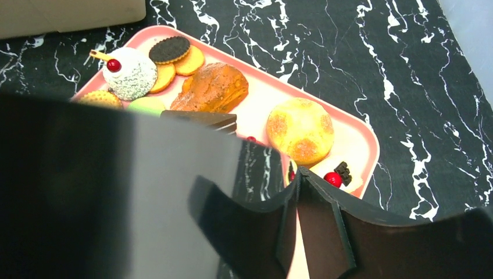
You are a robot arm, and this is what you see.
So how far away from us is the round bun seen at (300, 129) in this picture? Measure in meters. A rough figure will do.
0.23 meters
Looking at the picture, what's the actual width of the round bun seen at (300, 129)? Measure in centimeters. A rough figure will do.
6 centimeters
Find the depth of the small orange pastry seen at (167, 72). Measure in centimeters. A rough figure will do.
28 centimeters
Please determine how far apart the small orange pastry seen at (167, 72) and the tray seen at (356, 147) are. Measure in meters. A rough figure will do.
0.22 meters
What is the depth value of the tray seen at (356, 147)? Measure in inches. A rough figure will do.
10 inches
